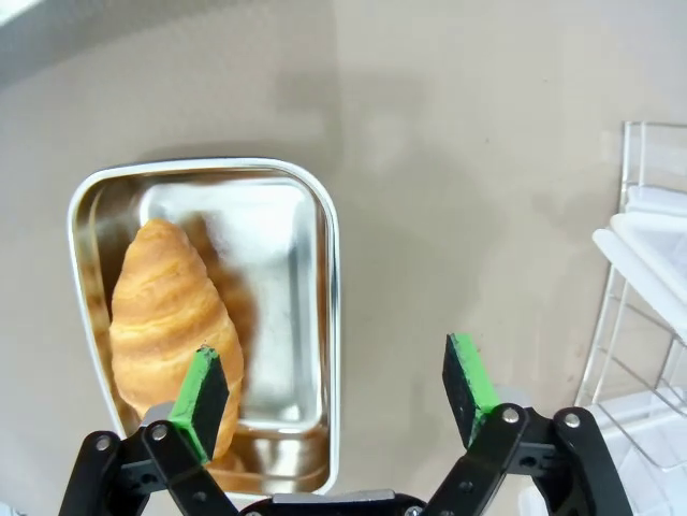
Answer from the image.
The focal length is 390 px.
the surface at (137, 328) depth value: 16.5 centimeters
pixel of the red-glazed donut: no red-glazed donut in this image
can see the croissant: yes
the surface at (425, 314) → the surface at (322, 129) length: 11.6 centimeters
